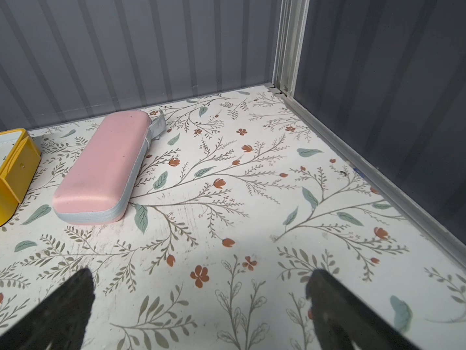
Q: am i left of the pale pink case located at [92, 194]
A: no
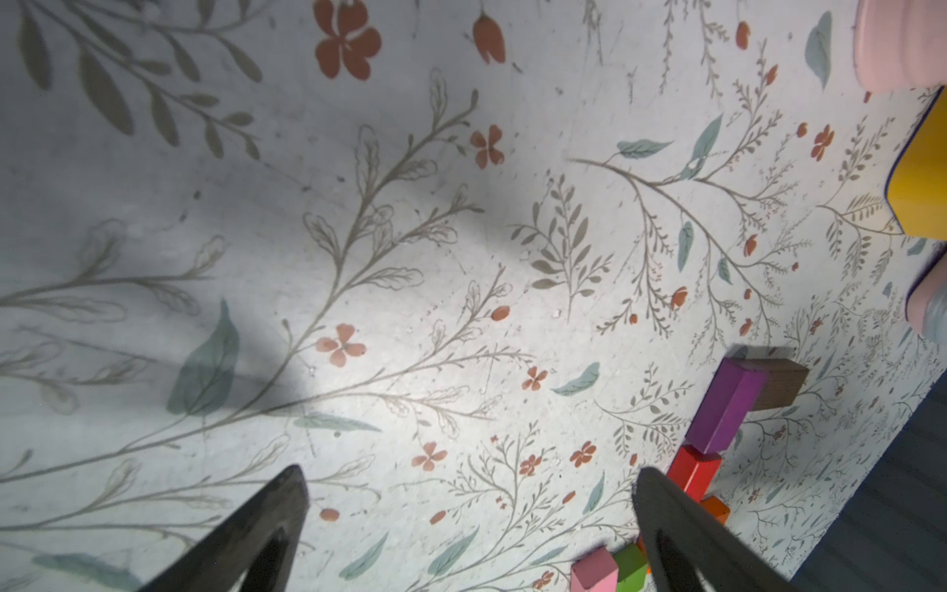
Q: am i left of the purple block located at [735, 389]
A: yes
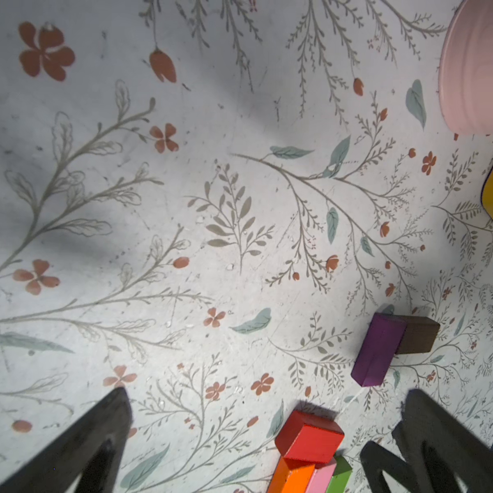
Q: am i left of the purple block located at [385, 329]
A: yes
